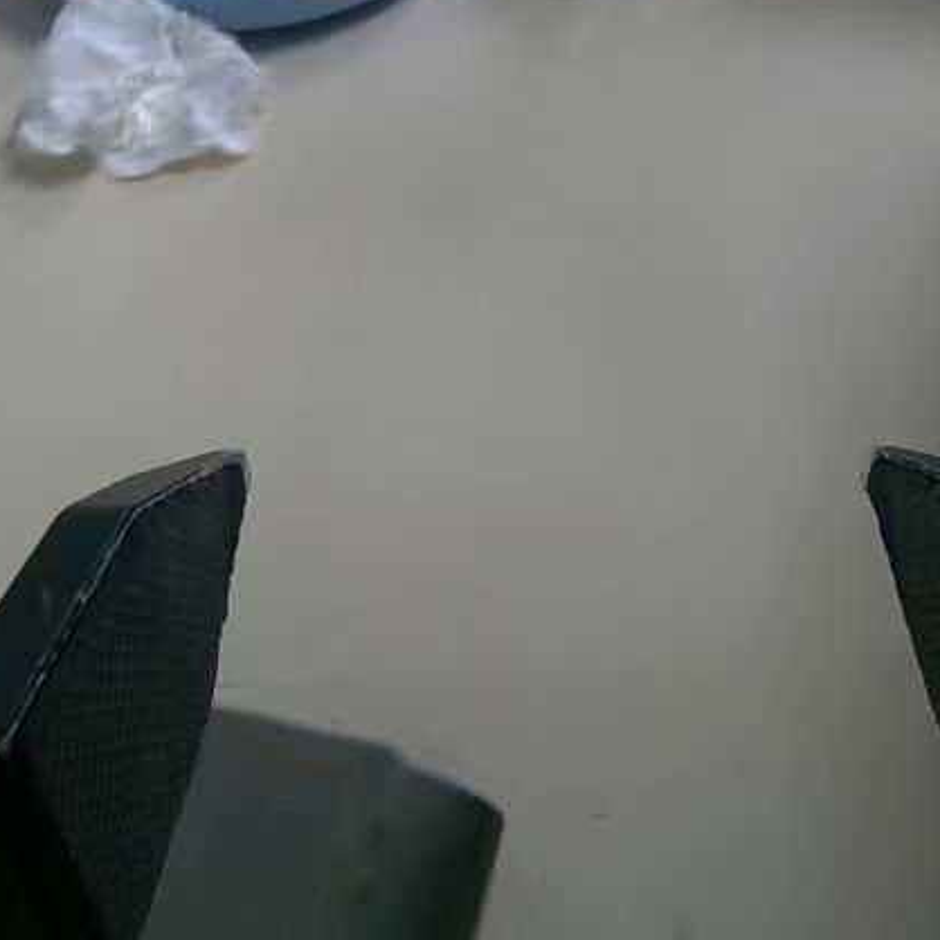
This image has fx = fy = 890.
the tissue at pixel [142, 86] - width	6.3 cm.
the tissue at pixel [142, 86] distance from lens	26.0 cm.
